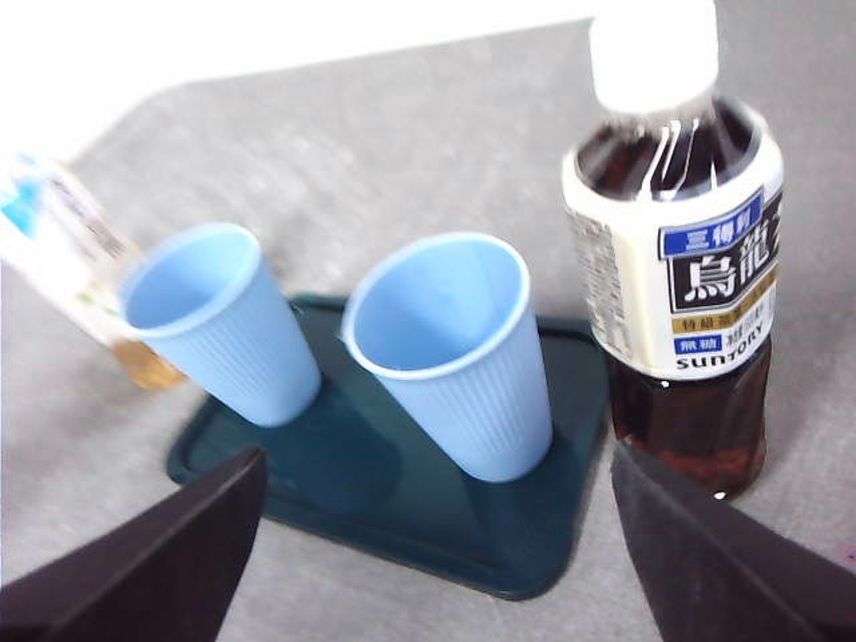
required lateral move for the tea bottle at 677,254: Right.
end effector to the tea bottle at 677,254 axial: 6.0 cm.
